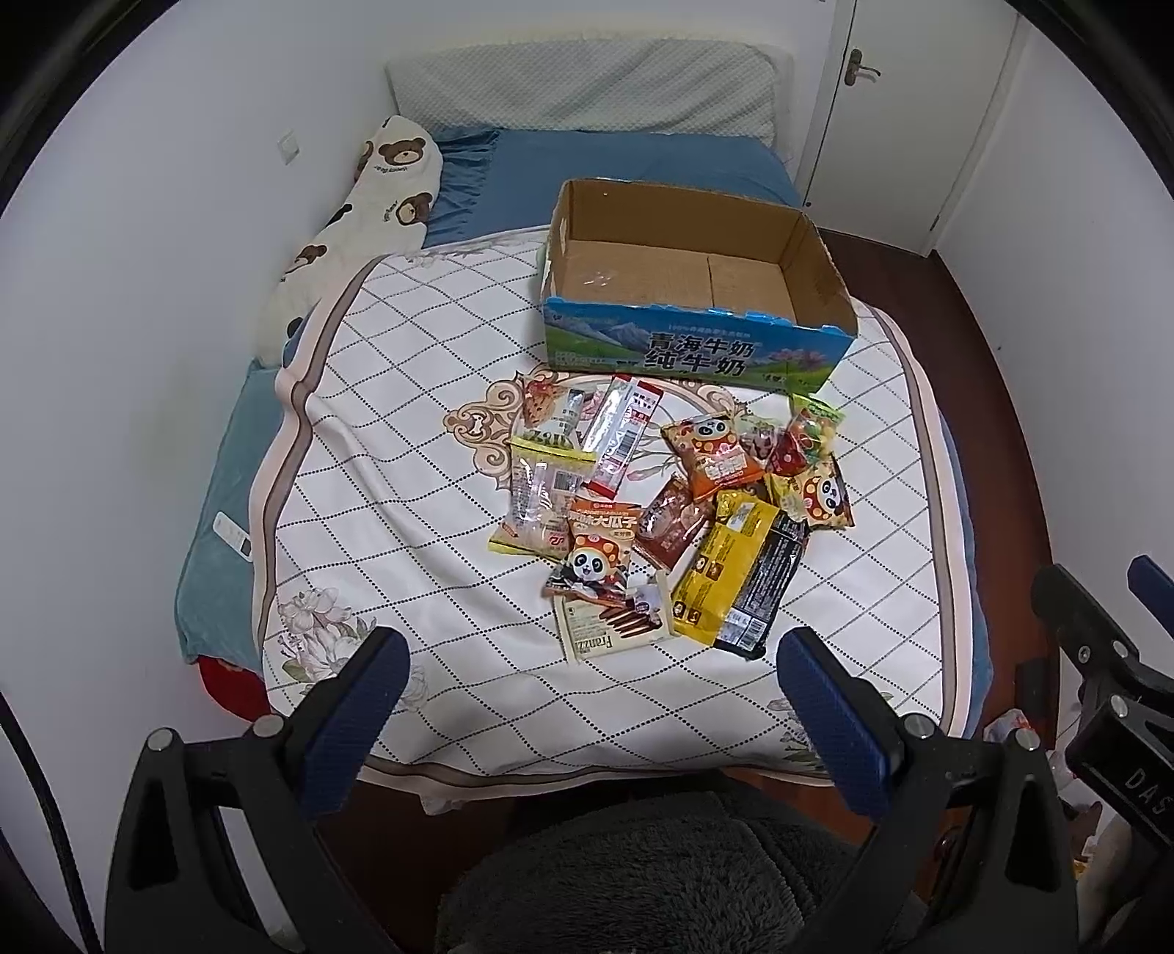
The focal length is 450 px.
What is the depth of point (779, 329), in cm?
36.2
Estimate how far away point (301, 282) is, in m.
0.874
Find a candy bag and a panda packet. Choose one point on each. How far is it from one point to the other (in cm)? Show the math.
Candy bag: pixel (715, 461), depth ≈ 42.2 cm
Panda packet: pixel (601, 528), depth ≈ 40.7 cm
Offset in the image plane ≈ 12.7 cm
Depth offset = 42.2 − 40.7 = 1.5 cm
Straight-line distance = √(offset in the image plane² + depth offset²) = √(12.7² + 1.5²) = 12.8 cm
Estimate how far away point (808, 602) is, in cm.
40.0
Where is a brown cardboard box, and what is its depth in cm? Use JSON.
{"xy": [662, 279], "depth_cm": 48.4}
